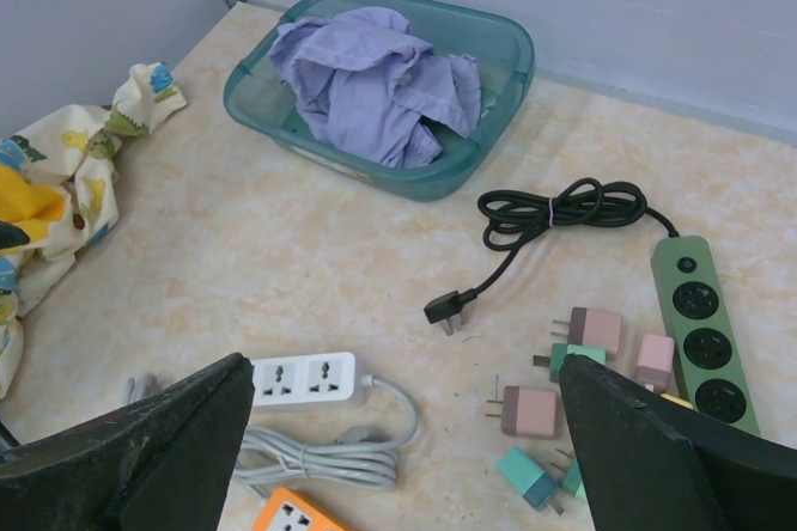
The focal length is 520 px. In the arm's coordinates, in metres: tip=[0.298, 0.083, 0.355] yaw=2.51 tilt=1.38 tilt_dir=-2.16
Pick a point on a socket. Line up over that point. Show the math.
Socket: pixel (700, 329)
Spot straight below the gripper: (503, 503)
Offset right in the image ≈ 0.180 m
Offset up in the image ≈ 0.130 m
Image right, in the arm's axes = (cos(yaw), sin(yaw)) = (cos(2.51), sin(2.51)) = (-0.807, 0.590)
Image up, in the arm's axes = (-sin(yaw), cos(yaw)) = (-0.590, -0.807)
Move = offset right × image right + offset up × image up = 0.180 × (-0.807, 0.590) + 0.130 × (-0.590, -0.807) = (-0.222, 0.001) m
Target = tip + move = (0.298, 0.083) + (-0.222, 0.001) = (0.076, 0.084) m
Distance to move = √((-0.222)² + 0.001²) = 0.222 m
Lined up before the move (within 0.02 m)? 0.222 ≥ 0.02, so no
